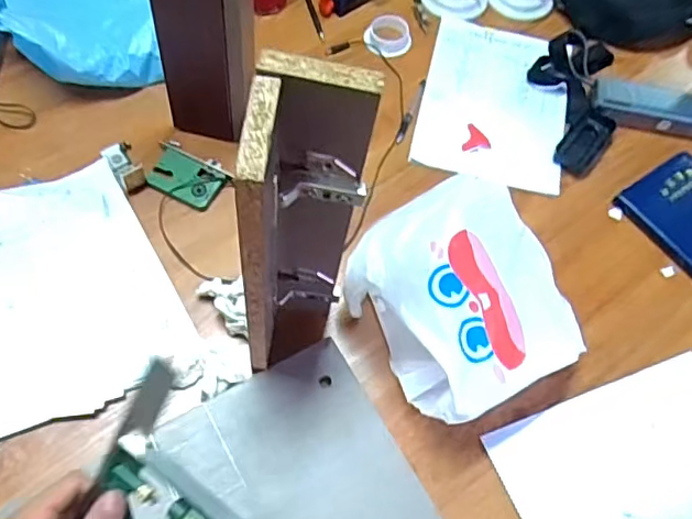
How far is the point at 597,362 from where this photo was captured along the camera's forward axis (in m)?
0.753

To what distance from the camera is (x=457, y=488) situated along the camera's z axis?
0.673m

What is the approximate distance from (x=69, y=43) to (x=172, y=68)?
16.2 cm

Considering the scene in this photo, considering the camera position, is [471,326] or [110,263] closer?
[471,326]

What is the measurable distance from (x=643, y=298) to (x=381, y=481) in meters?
0.414

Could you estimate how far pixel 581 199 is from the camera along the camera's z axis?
857 mm

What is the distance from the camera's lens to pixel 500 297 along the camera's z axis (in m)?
0.670

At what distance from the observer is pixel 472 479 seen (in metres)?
0.677

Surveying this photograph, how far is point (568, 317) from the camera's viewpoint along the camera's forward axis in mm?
706

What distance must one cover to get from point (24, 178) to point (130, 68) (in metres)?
0.210

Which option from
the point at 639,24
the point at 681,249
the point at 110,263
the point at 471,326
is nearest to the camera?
the point at 471,326

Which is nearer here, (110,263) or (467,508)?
(467,508)

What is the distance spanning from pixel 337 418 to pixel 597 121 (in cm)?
57.7

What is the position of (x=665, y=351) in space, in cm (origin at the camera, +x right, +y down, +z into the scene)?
(38.6, 11.2, 77.6)

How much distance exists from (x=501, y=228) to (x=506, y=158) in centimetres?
22.7

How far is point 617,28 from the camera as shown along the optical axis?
99.0cm

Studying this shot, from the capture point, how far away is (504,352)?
64.8 centimetres

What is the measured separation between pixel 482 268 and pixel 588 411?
0.219m

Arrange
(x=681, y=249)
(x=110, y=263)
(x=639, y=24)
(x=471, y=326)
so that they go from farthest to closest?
(x=639, y=24)
(x=681, y=249)
(x=110, y=263)
(x=471, y=326)

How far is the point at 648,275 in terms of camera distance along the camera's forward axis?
0.818 m

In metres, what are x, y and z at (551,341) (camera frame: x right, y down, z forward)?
(0.220, 0.088, 0.680)

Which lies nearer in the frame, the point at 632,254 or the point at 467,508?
the point at 467,508

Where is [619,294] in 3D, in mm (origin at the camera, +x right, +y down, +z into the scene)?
(344, 44, 802)
